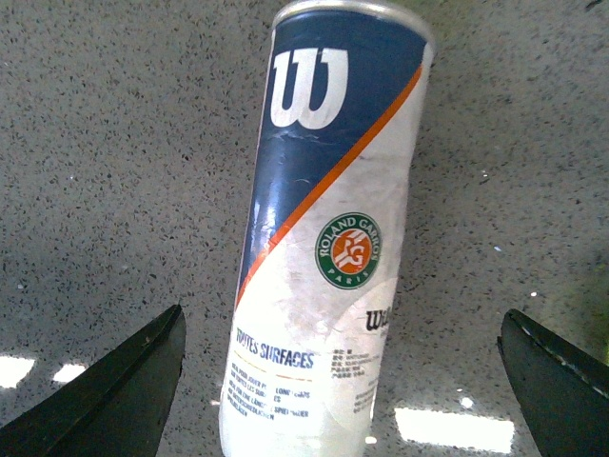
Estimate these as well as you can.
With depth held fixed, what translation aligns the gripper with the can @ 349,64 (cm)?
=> right: 0.8, up: 5.4
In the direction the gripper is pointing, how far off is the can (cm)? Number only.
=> 7.2
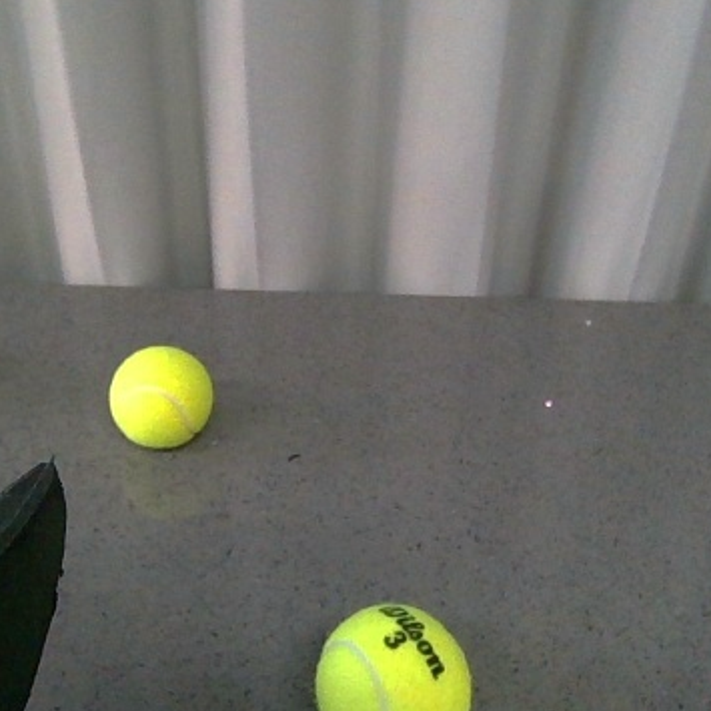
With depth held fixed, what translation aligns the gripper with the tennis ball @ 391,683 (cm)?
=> right: 2.0, down: 21.8
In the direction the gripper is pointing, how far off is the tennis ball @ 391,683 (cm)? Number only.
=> 12.5
